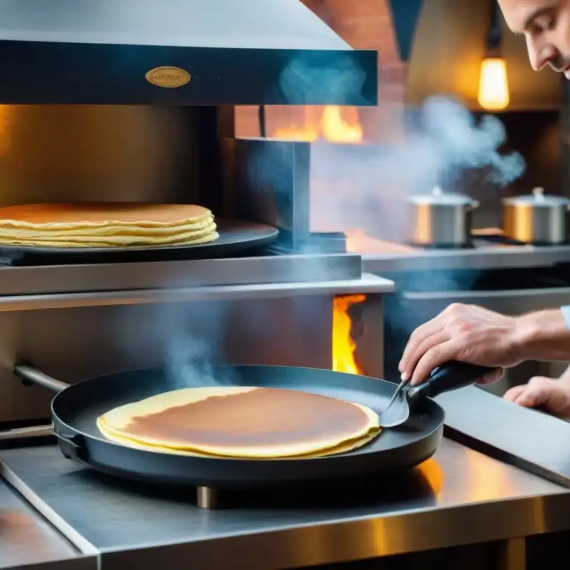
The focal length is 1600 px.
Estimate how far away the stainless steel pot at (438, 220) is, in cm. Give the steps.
Opposite edges: (407, 204), (479, 204)
True size ≈ 16.1 cm
Size in pixels = 479 - 407 = 72 px
Distance from the camera = focal length × true size / size in pixels = 1600 × 16.1 / 72 = 357.8 cm
